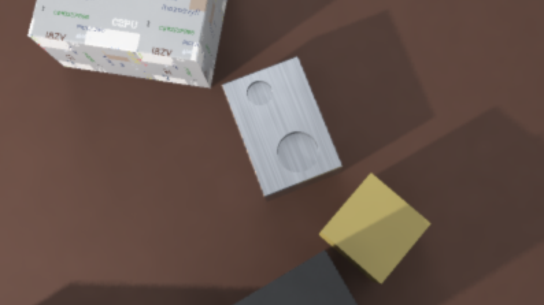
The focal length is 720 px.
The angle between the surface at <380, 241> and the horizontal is 0 deg.
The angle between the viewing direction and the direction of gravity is 9 deg.
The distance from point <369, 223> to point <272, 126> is 8 centimeters.
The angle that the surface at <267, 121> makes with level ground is 0 deg.
